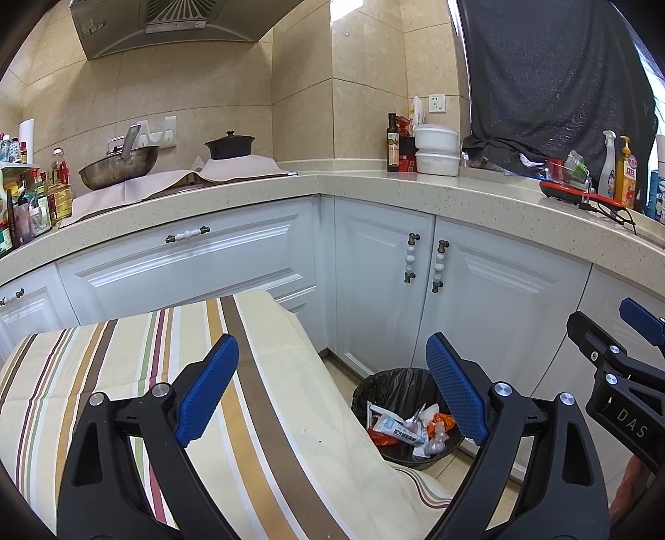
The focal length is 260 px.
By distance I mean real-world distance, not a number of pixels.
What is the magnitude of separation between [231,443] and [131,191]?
0.661m

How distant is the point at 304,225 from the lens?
2.607 ft

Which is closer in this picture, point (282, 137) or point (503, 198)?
point (503, 198)

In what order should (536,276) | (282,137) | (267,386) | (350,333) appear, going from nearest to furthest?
(267,386)
(536,276)
(350,333)
(282,137)

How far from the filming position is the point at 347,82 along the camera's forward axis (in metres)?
0.774

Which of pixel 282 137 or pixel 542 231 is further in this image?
pixel 282 137

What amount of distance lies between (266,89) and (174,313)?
1.167m

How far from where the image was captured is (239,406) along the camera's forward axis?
0.263 metres

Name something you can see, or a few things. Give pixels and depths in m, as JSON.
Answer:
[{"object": "striped cloth", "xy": [125, 374], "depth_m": 0.277}, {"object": "round trash bin", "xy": [366, 389], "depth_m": 0.557}]

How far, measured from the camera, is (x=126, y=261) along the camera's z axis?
480 mm

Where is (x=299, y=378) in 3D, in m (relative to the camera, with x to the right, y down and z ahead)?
(-0.044, 0.144, 0.312)

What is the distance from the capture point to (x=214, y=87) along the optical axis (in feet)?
2.882

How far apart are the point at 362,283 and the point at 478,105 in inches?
36.93

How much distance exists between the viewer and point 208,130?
95.1 centimetres

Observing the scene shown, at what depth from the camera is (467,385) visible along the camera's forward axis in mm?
74

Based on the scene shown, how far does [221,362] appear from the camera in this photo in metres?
0.094

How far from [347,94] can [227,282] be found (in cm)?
77.7

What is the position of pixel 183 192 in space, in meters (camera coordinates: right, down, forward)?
(-0.362, -0.185, 0.524)
